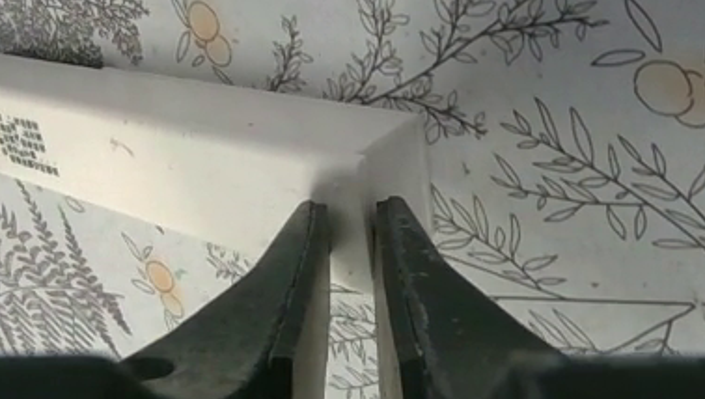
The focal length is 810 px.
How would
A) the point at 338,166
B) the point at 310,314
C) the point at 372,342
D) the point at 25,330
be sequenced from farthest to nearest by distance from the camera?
the point at 25,330
the point at 372,342
the point at 338,166
the point at 310,314

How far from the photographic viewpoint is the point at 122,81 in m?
0.202

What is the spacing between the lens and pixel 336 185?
14.5 cm

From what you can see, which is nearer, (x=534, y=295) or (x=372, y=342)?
(x=534, y=295)

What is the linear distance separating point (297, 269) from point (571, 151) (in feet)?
0.193

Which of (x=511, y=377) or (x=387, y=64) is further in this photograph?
(x=387, y=64)

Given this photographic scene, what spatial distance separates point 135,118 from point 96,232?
9.8 cm

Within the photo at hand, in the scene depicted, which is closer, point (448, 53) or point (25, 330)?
point (448, 53)

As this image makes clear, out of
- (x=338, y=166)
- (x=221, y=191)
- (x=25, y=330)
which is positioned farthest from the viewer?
(x=25, y=330)

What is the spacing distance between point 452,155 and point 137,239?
0.417 feet

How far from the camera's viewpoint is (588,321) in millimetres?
155

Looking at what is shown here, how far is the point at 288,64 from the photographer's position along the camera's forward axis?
0.569ft

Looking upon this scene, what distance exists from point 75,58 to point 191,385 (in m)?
0.179

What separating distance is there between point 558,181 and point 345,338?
0.081 meters

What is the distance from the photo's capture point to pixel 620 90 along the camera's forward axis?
129 mm

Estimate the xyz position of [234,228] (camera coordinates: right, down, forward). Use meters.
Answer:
(-0.025, 0.006, 0.170)

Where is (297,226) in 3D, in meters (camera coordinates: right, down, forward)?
(-0.009, 0.004, 0.127)

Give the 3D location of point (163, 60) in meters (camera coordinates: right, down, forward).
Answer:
(-0.048, -0.035, 0.201)

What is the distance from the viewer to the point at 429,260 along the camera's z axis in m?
0.110

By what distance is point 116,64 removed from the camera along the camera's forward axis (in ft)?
0.703

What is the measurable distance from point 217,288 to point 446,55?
115 millimetres

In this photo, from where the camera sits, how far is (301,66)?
172 mm

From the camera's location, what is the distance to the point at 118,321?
282 mm
